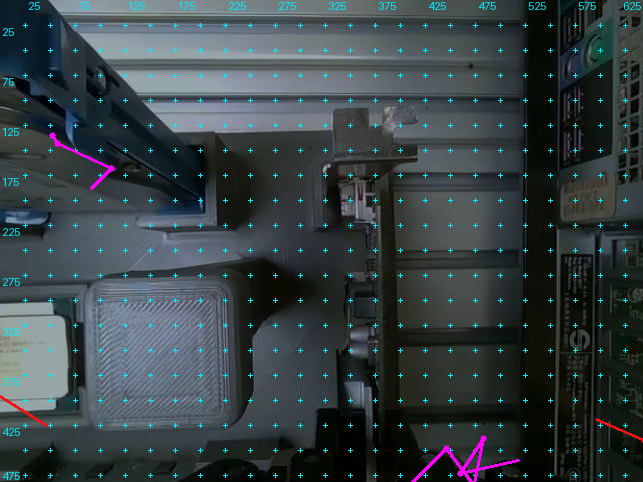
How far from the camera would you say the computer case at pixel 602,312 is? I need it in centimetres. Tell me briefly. In camera coordinates, the computer case at pixel 602,312 has a depth of 20.3 cm.
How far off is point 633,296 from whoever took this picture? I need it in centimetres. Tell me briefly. Point 633,296 sits 18.7 cm from the camera.
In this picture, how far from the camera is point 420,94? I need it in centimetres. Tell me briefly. From the viewpoint of this photo, point 420,94 is 22.7 cm away.
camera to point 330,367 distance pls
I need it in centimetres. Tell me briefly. From the lens, point 330,367 is about 21.8 cm away.
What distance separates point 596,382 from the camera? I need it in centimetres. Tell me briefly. The camera is separated from point 596,382 by 20.4 cm.
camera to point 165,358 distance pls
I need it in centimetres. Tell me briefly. Measured from the camera, point 165,358 is 7.7 cm away.
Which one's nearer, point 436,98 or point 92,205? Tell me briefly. Of point 436,98 and point 92,205, nearest the camera position is point 92,205.
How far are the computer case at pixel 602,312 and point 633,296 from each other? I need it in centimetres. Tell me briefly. The distance separating the computer case at pixel 602,312 and point 633,296 is roughly 1.8 cm.
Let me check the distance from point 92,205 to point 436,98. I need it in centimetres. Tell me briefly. The real-world distance between point 92,205 and point 436,98 is approximately 16.8 cm.
